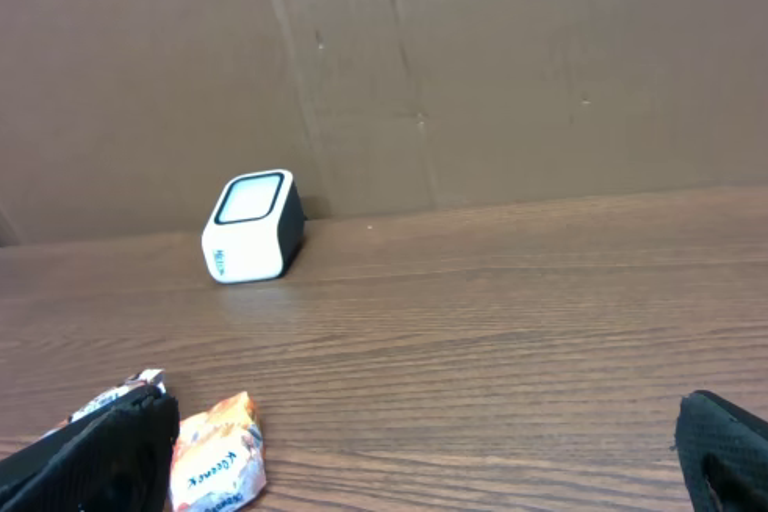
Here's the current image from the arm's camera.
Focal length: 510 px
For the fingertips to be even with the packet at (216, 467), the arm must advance 13.8 centimeters.
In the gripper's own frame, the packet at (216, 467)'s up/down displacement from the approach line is 17.9 centimeters down.
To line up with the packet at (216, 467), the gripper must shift left.
